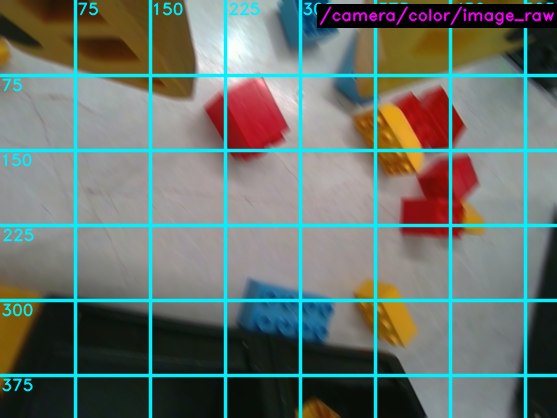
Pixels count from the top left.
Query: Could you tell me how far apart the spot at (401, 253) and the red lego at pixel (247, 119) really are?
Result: It's about 19.5 centimeters.
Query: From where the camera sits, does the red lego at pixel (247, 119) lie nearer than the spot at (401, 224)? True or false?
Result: true
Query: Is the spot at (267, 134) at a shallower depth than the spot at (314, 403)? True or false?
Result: true
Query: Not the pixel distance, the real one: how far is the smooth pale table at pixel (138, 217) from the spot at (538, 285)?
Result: 48.2 centimeters or so.
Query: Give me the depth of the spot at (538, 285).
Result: The depth is 43.4 centimeters.
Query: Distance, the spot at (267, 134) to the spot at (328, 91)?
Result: Roughly 9.1 centimeters in a straight line.
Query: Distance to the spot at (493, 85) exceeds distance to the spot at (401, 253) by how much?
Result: Roughly 7.4 centimeters.
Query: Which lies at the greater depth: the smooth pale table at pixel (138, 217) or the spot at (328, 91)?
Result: I think the spot at (328, 91).
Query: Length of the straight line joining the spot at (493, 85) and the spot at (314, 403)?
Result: Straight line: 38.4 centimeters.
